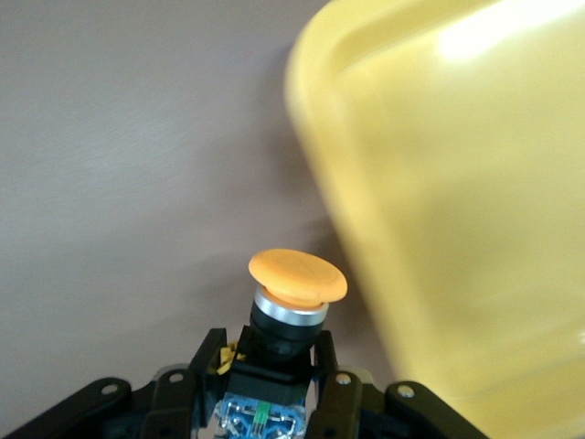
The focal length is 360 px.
What distance separates the yellow tray from the camera?
(a) 402 mm
(b) 870 mm
(c) 186 mm
(d) 1882 mm
=> c
What's the span of the yellow cap along its longest direction?
(a) 38 mm
(b) 21 mm
=> a
So how far away from us is the yellow cap in this picture?
(a) 126 mm
(b) 90 mm
=> a
